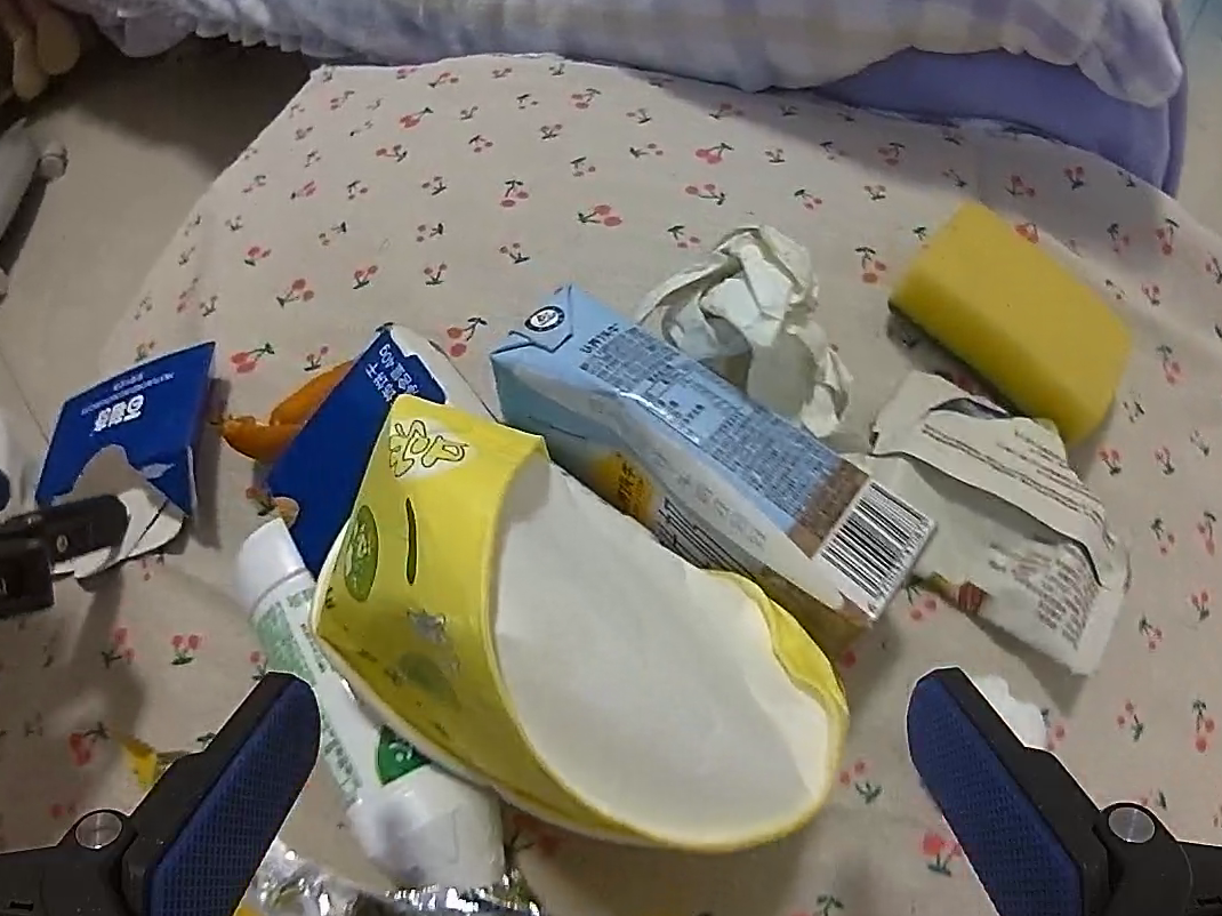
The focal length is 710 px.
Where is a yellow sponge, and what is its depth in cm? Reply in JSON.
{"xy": [1012, 324], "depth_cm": 20.7}
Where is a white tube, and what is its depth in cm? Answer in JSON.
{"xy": [362, 701], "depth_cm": 15.2}
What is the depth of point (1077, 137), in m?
0.264
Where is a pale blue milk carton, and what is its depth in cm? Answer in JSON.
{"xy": [693, 451], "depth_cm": 16.4}
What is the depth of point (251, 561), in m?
0.171
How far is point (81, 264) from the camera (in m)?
0.737
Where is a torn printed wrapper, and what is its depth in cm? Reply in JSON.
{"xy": [1012, 519], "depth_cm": 19.1}
